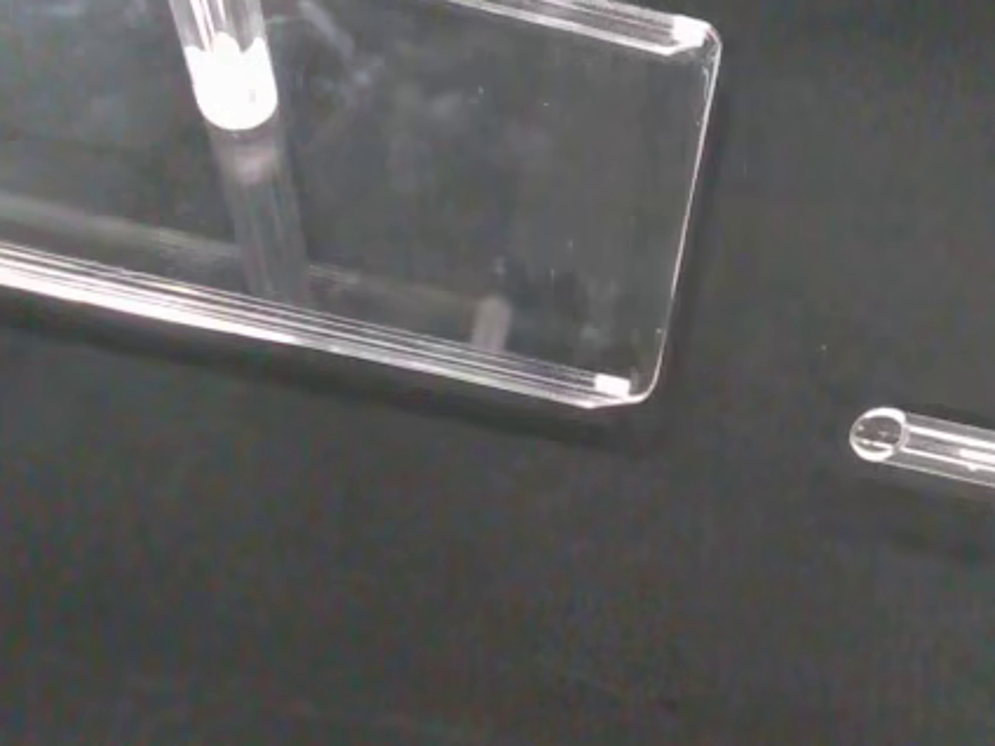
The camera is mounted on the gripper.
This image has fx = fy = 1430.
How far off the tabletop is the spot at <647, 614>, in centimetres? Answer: ~0.0 centimetres
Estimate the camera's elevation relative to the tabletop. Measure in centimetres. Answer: ~28.5 centimetres
